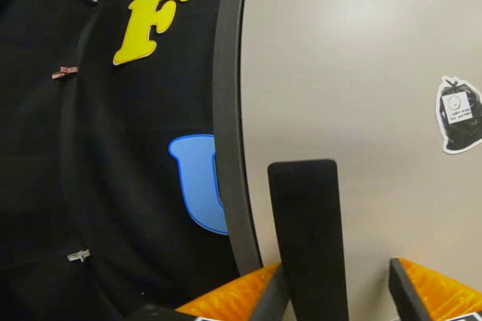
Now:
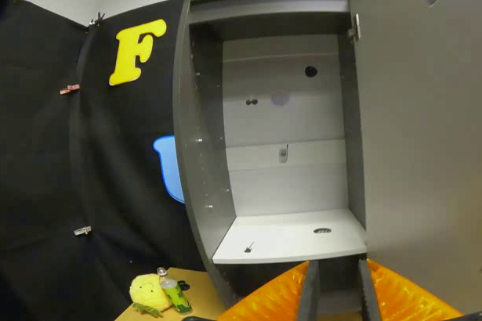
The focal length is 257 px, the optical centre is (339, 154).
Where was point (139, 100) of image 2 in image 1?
[150, 86]
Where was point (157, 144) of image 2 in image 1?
[176, 146]
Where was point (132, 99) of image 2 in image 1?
[142, 84]
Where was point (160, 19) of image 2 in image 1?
out of view
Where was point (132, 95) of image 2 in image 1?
[141, 78]
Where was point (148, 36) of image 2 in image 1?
[170, 2]
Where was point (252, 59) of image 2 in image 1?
hidden
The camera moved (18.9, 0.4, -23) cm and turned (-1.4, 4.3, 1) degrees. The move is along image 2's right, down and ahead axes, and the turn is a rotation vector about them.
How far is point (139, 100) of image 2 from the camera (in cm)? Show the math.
In image 1: (150, 86)
Lens distortion: too large to triangulate
Estimated depth ≈ 74.2 cm
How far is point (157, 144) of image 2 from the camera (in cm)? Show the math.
In image 1: (176, 146)
Lens distortion: too large to triangulate
Estimated depth ≈ 77.3 cm
